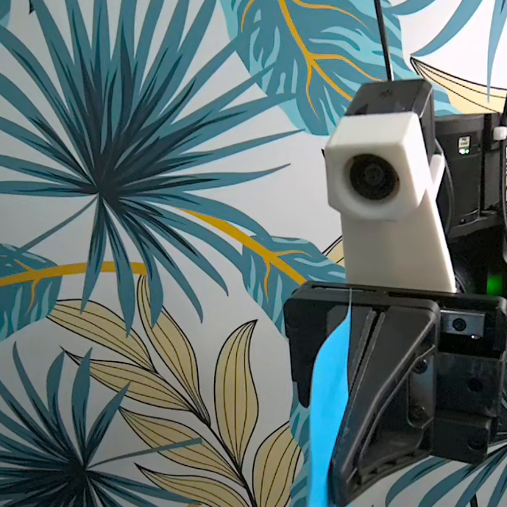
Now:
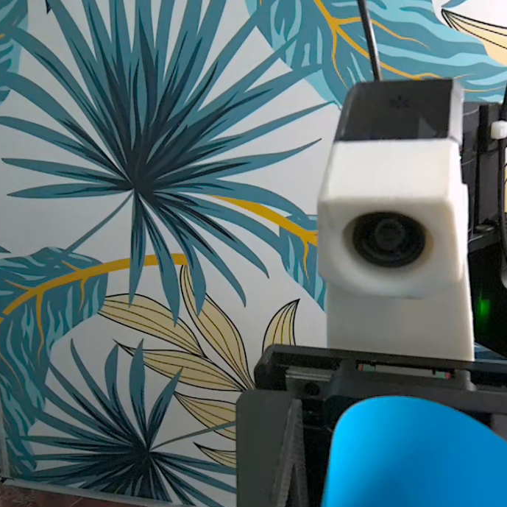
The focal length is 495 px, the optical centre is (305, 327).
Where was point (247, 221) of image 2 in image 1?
[211, 237]
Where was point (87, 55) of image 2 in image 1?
[65, 58]
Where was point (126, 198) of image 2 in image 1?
[90, 202]
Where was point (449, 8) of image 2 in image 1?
[417, 57]
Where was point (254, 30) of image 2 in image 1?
[233, 54]
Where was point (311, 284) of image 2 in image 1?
[270, 306]
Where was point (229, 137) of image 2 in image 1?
[200, 152]
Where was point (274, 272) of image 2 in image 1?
[234, 290]
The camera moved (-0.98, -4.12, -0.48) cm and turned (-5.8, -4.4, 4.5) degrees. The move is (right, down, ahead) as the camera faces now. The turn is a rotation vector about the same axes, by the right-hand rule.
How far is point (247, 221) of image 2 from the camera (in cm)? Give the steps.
Same point in image 1: (211, 237)
Lens distortion: small, but non-square pixels can throw off triangulation
Depth by eye ≈ 70.3 cm
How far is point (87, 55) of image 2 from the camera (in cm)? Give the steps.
Same point in image 1: (65, 58)
Lens distortion: small, but non-square pixels can throw off triangulation
Depth by eye ≈ 64.6 cm
